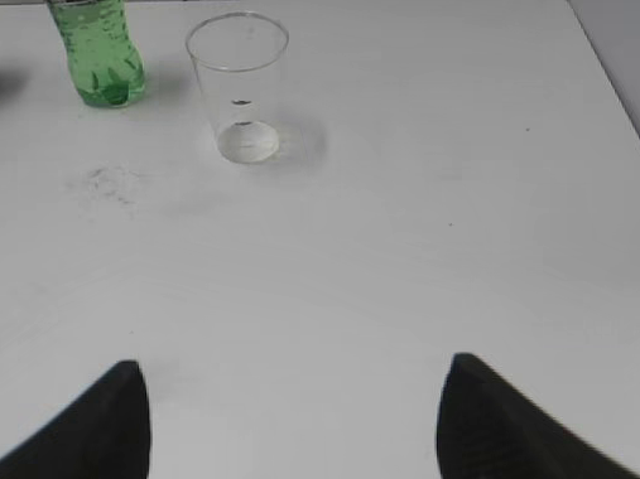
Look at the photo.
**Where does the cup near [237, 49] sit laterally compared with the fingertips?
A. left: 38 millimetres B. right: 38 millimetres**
A

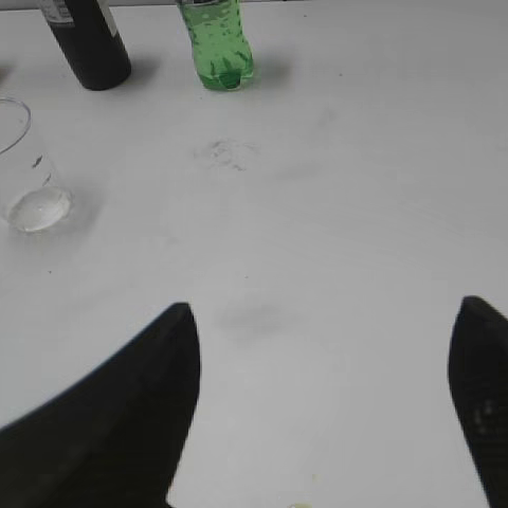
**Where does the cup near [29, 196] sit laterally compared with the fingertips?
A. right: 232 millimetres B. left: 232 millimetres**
B

